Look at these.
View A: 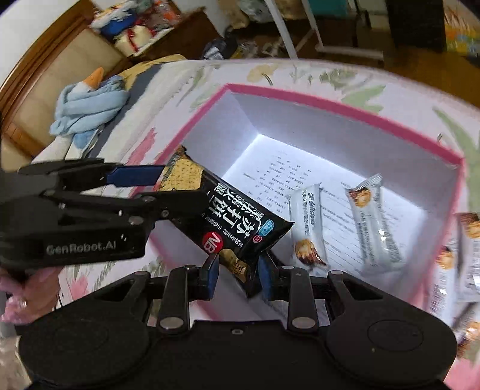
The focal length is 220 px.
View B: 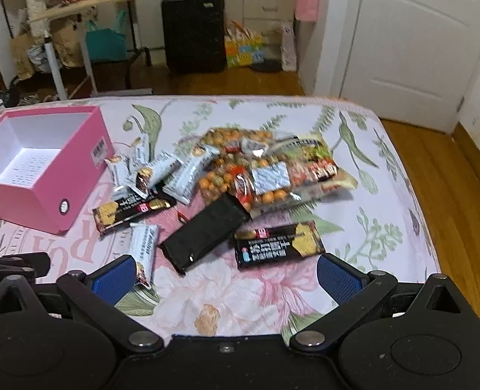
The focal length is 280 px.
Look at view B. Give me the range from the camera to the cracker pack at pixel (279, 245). Around 36.1 centimetres
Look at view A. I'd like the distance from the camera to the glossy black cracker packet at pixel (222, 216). Around 15.4 centimetres
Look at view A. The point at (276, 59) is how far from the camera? Around 42.3 centimetres
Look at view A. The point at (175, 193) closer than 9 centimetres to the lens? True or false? False
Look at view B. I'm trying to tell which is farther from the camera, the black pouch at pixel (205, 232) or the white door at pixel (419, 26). The white door
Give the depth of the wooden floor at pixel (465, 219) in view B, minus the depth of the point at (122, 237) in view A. 93.1 centimetres
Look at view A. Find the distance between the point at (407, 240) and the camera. Around 18.4 centimetres
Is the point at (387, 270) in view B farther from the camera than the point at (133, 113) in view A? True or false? False
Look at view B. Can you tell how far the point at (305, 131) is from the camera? Around 54.2 centimetres
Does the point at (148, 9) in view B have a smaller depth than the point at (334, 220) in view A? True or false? False
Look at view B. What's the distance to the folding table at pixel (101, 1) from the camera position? Around 78.8 centimetres
